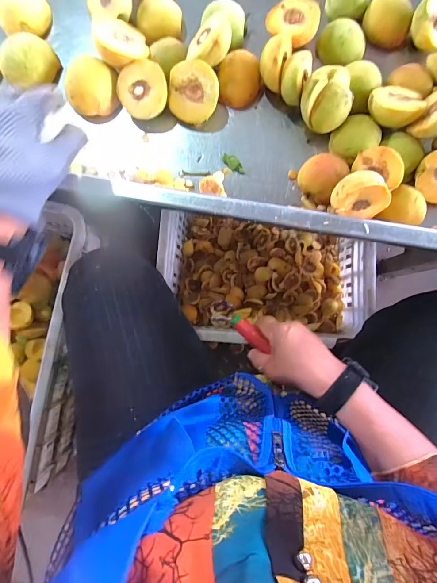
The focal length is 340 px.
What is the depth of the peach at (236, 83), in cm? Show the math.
Endpoints: (239, 49), (239, 110)
Real size: about 7.6 cm
Size in the image = 110 - 49 = 61 px
Depth = focal length * real size / size in the image = 340 * 7.6 / 61 = 42.4 cm
